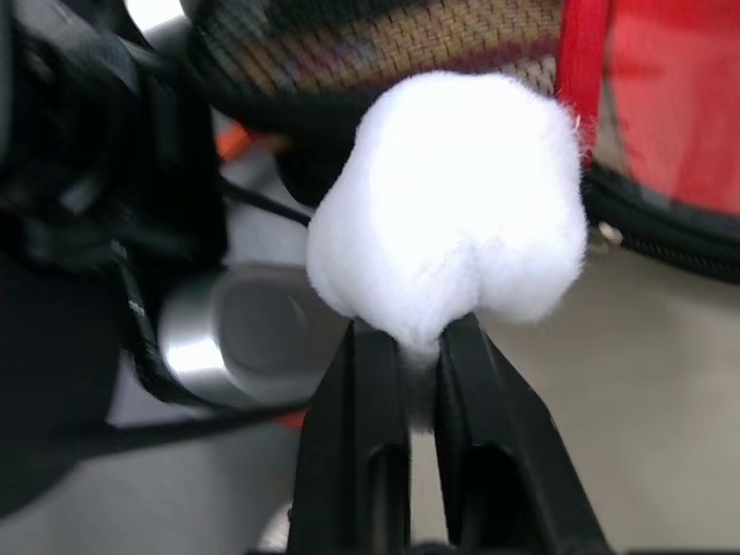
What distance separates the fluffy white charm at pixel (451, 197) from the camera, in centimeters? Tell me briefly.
The fluffy white charm at pixel (451, 197) is at a depth of 7.6 cm.
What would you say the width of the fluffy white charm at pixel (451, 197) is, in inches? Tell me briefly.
The breadth of the fluffy white charm at pixel (451, 197) is about 1.9 in.
